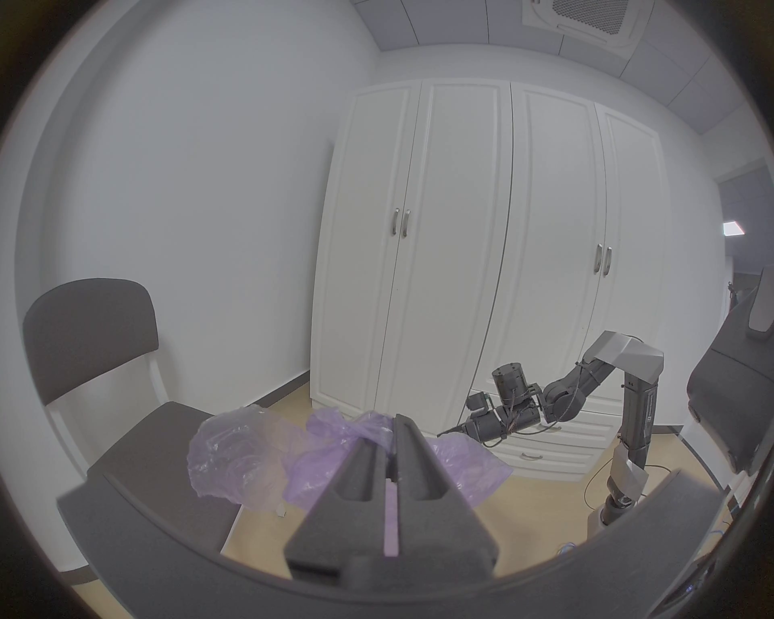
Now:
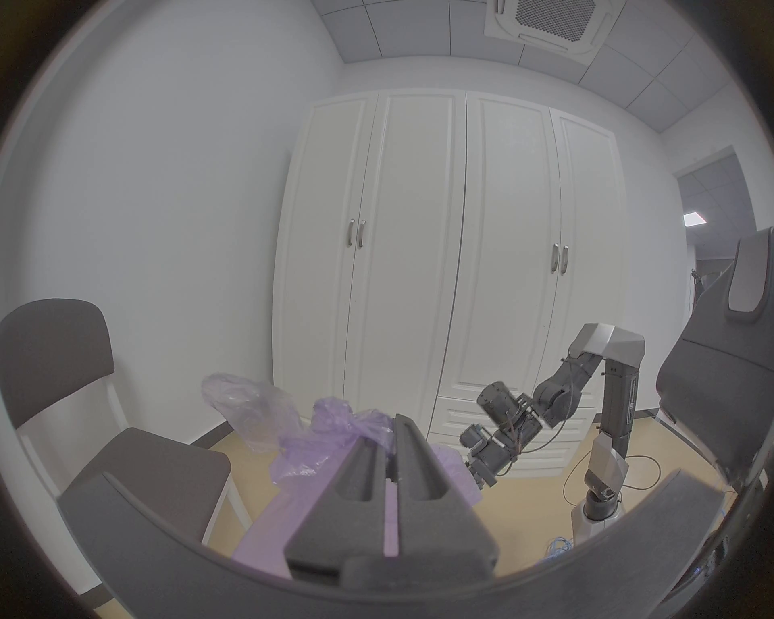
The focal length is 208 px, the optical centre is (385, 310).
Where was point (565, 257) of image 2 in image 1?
[608, 259]
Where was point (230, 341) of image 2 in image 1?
[270, 323]
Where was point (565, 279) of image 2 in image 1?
[607, 281]
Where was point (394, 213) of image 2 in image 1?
[439, 205]
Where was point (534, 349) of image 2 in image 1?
[571, 351]
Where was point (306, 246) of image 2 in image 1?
[349, 235]
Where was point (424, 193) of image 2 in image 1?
[469, 185]
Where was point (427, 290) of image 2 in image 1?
[469, 284]
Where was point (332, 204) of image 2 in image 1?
[376, 194]
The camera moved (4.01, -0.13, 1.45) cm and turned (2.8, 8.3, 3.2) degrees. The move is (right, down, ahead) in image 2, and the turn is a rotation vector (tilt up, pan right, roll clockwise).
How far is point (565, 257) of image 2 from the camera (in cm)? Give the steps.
In image 1: (608, 259)
Lens distortion: too large to triangulate
Estimated depth ≈ 63.3 cm
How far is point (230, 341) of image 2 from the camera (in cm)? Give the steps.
In image 1: (270, 323)
Lens distortion: too large to triangulate
Estimated depth ≈ 89.6 cm
